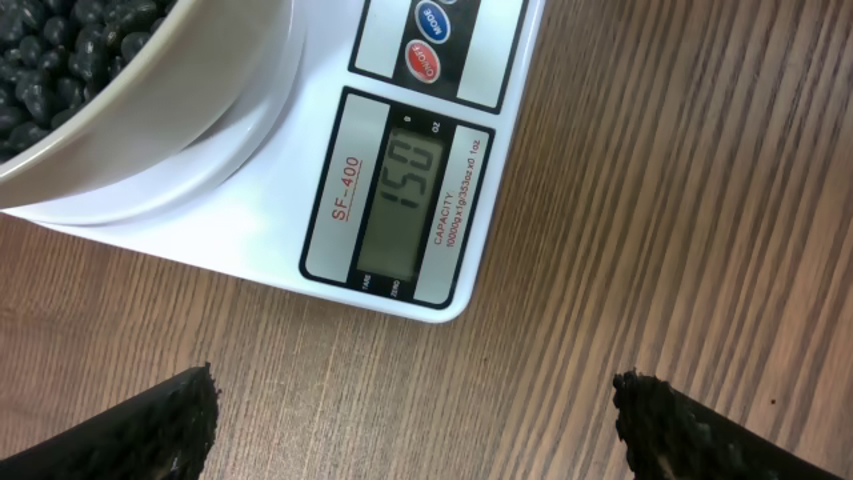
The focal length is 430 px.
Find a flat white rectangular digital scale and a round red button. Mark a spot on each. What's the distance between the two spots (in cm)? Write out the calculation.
Flat white rectangular digital scale: pixel (267, 228), depth ≈ 15.0 cm
Round red button: pixel (423, 60), depth ≈ 15.1 cm
Offset across the image ≈ 8.0 cm
Depth offset = 15.1 − 15.0 = 0.1 cm
Straight-line distance = √(offset across the image² + depth offset²) = √(8.0² + 0.1²) = 8.0 cm
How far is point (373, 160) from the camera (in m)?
0.151
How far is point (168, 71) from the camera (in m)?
0.073
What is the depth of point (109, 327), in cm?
17.4
